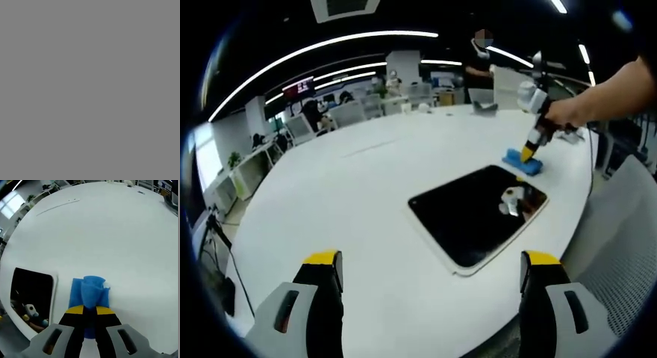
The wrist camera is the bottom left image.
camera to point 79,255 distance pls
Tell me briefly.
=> Along the camera's viewing axis, point 79,255 is 15.7cm out.
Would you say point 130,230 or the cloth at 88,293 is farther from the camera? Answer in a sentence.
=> In this photo, of point 130,230 and the cloth at 88,293, the more distant one is point 130,230.
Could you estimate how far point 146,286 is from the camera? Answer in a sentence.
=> Relative to the camera, point 146,286 sits at a depth of 11.2cm.
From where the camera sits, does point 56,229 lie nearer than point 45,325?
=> No.
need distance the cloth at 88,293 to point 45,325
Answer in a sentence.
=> The distance separating the cloth at 88,293 and point 45,325 is roughly 13.7cm.
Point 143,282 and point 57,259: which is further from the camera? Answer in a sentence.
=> In this photo, of point 143,282 and point 57,259, the more distant one is point 57,259.
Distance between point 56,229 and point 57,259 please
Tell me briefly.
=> Straight-line distance, point 56,229 to point 57,259: 11.2cm.
